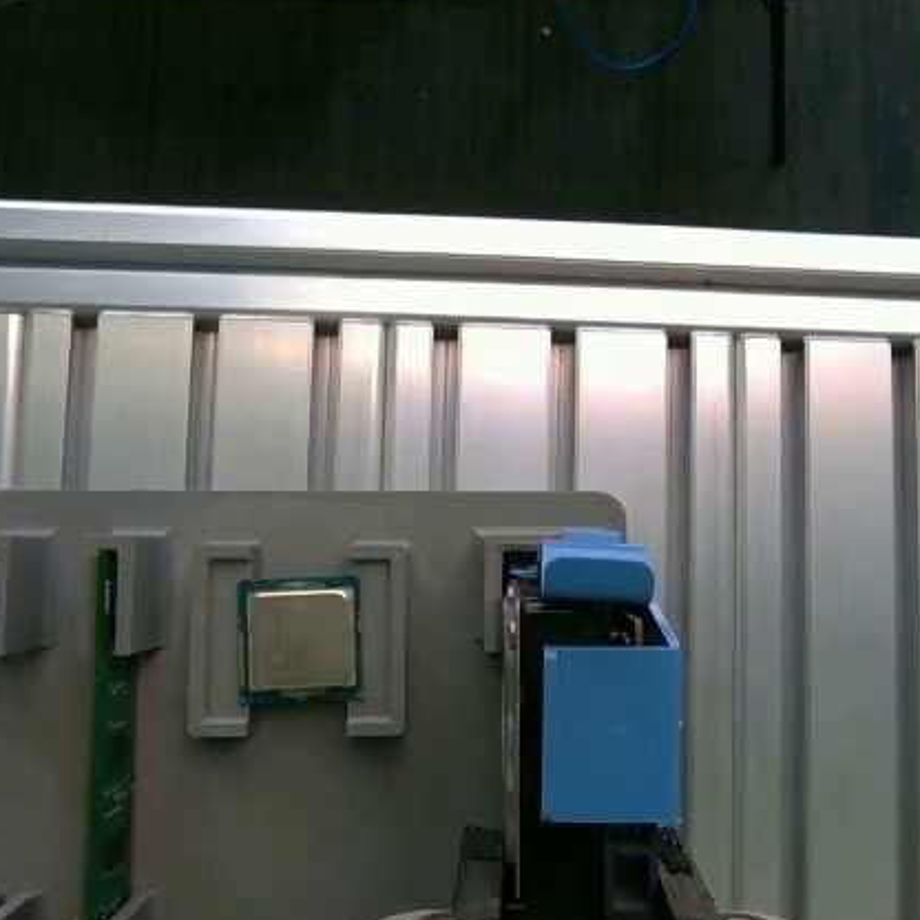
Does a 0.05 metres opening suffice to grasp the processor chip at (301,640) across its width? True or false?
True

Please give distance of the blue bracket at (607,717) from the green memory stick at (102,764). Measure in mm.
~188 millimetres

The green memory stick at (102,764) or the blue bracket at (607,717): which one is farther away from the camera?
The green memory stick

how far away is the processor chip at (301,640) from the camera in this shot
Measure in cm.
~26.1 centimetres

